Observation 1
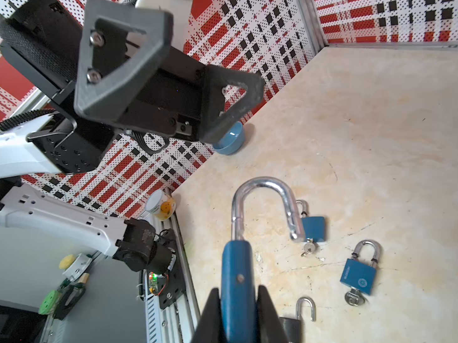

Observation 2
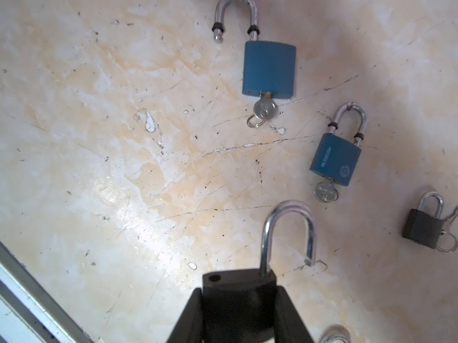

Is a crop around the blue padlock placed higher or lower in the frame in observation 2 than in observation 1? higher
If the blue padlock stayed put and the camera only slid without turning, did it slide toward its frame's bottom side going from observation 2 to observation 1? no
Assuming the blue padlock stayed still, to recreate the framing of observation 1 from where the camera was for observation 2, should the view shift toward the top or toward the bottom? toward the top
